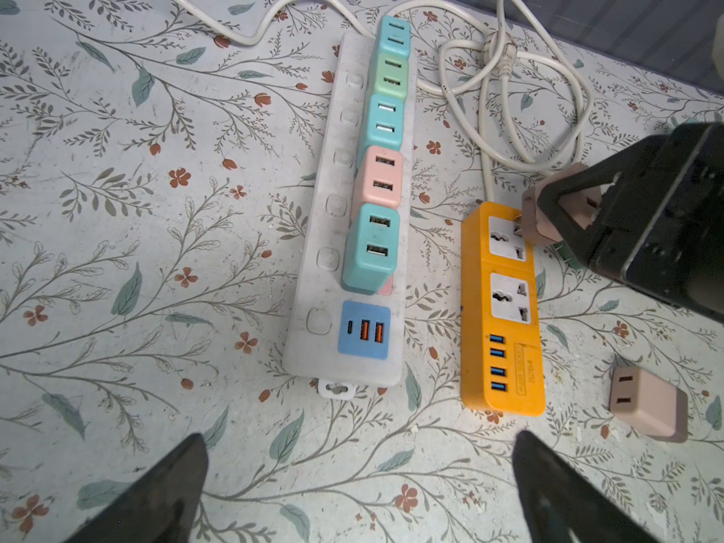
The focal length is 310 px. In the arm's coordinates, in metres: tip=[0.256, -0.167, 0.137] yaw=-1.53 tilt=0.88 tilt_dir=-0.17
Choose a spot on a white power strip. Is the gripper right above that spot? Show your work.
White power strip: pixel (311, 359)
Where the gripper would land: (314, 425)
Offset right in the picture ≈ -0.007 m
Offset up in the picture ≈ 0.037 m
Picture right, in the arm's axes = (cos(yaw), sin(yaw)) = (cos(-1.53), sin(-1.53)) = (0.041, -0.999)
Picture up, in the arm's axes = (-sin(yaw), cos(yaw)) = (0.999, 0.041)
Move = offset right × picture right + offset up × picture up = -0.007 × (0.041, -0.999) + 0.037 × (0.999, 0.041) = (0.037, 0.009) m
New position = tip + move = (0.256, -0.167) + (0.037, 0.009) = (0.293, -0.158) m
Distance to move = √(0.037² + 0.009²) = 0.038 m
Lined up (within 0.02 m)? 0.038 ≥ 0.02, so no
